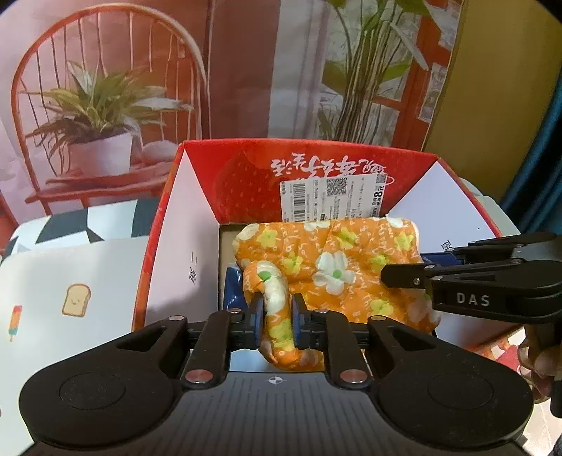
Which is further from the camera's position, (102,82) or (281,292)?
(102,82)

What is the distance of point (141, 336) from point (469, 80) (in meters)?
0.703

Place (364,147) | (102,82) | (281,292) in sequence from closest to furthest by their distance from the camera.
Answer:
1. (281,292)
2. (364,147)
3. (102,82)

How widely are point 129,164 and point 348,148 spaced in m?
0.412

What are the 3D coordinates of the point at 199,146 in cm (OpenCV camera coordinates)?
(-7.8, -9.0, 24.4)

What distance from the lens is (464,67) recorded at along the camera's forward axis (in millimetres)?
385

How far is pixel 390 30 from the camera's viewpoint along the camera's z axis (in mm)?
344

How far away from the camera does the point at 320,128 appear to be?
0.497 metres

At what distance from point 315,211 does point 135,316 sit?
245 millimetres

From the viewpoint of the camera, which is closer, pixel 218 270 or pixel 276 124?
pixel 218 270

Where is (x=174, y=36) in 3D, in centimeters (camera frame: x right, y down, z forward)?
(-16.1, -31.3, 29.8)

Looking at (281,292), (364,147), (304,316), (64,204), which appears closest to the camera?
(304,316)

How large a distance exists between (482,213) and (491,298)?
16.8 cm

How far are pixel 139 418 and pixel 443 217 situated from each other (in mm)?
318

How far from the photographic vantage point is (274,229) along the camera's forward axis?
226 mm

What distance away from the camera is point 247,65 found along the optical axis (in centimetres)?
37.2

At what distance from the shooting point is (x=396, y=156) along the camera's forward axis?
10.82 inches

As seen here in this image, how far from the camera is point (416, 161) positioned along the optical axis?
0.925 ft

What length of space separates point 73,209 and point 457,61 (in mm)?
939

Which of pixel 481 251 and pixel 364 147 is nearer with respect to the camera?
pixel 481 251

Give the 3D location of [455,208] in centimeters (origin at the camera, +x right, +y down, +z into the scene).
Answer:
(20.1, -3.2, 24.7)

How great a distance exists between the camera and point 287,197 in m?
0.302

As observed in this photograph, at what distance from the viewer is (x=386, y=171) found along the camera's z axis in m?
0.289
